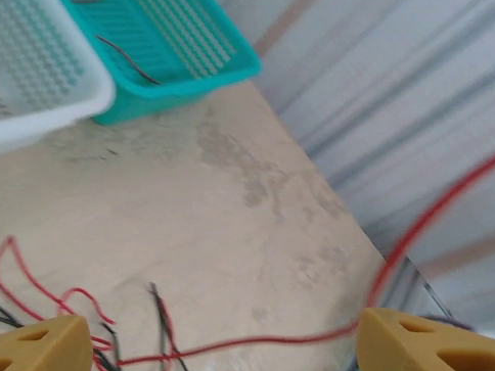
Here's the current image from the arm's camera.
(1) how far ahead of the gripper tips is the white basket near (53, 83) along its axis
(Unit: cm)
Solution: 31.8
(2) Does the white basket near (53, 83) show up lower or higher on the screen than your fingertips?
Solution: higher
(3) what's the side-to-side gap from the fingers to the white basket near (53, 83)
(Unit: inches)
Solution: left: 6.4
